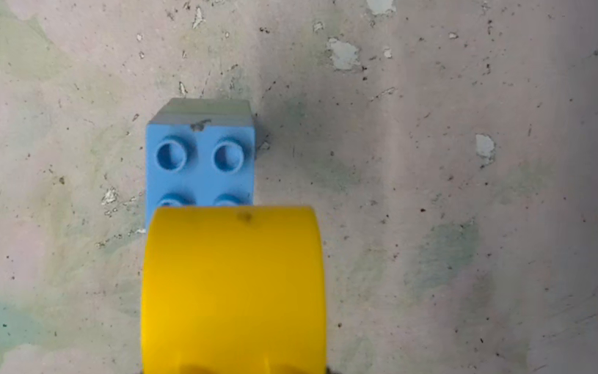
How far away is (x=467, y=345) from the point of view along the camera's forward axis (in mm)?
337

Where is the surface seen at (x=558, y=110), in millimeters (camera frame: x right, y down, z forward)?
(142, -43, 304)

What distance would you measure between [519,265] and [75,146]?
26.8 cm

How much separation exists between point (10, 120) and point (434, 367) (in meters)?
0.286

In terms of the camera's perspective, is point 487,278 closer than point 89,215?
No

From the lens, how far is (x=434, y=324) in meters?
0.330

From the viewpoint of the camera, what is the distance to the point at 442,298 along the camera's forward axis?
32.6 centimetres

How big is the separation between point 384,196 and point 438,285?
0.204 feet

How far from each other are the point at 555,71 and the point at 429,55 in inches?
2.82

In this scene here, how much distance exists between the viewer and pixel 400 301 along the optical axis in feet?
1.056

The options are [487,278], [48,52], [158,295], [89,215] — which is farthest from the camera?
[487,278]

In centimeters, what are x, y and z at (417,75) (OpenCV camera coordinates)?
(6.4, -6.0, 28.5)

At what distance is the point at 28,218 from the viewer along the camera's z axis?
27.1 centimetres

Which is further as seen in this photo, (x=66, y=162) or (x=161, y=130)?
(x=66, y=162)

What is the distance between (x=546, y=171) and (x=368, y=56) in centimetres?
12.2

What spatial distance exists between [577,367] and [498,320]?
0.195 feet

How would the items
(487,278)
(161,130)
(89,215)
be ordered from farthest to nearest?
(487,278)
(89,215)
(161,130)

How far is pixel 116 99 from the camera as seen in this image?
26.1 cm

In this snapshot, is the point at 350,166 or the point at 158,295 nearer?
the point at 158,295

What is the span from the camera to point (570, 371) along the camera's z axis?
1.160ft

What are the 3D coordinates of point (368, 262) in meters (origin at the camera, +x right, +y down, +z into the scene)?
(0.038, 0.039, 0.312)

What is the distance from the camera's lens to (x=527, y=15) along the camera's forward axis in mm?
286

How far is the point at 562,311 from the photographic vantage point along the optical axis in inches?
13.42
